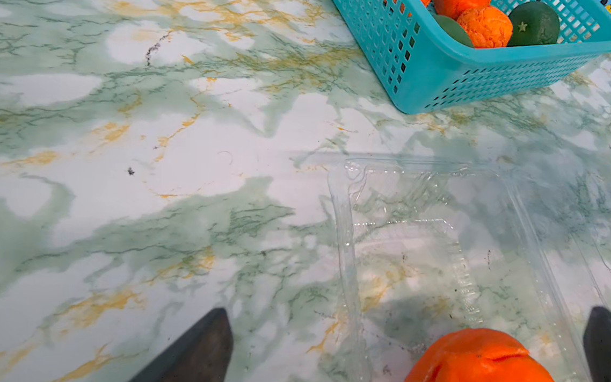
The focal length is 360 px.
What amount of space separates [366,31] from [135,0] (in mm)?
177

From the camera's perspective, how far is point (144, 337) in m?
0.202

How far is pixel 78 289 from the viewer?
206mm

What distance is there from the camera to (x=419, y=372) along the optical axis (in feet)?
0.610

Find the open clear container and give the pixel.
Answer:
(426, 211)

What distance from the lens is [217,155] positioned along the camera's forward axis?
0.823 ft

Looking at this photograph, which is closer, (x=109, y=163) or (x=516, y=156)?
(x=109, y=163)

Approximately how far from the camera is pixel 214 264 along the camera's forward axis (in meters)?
0.222

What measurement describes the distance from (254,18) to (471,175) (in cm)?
23.1

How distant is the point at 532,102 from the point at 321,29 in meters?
0.269

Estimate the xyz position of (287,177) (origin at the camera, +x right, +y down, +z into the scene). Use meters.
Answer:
(-0.009, -0.010, 0.255)

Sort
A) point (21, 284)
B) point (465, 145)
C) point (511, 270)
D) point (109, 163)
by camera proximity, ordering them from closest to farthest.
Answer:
point (21, 284) < point (109, 163) < point (511, 270) < point (465, 145)

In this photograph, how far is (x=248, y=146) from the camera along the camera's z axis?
260 mm

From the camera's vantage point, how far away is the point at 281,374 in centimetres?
20.6

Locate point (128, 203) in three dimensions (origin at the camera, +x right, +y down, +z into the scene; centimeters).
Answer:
(-8.9, 0.3, 22.7)

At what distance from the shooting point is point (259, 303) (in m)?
0.218

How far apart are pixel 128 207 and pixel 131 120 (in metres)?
0.054

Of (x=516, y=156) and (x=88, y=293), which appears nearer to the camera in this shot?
(x=88, y=293)
